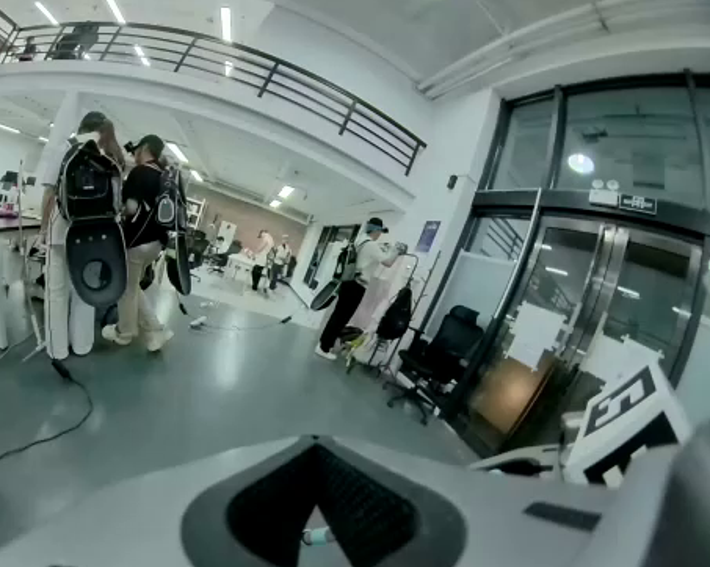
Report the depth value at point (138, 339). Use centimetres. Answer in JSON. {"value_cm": 133}
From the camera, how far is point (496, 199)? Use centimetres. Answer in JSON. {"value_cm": 275}
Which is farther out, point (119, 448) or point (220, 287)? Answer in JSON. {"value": "point (220, 287)"}
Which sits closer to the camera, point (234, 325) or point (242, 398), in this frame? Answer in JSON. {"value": "point (242, 398)"}
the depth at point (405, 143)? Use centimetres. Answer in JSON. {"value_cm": 366}
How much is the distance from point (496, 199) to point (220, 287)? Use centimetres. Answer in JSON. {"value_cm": 466}
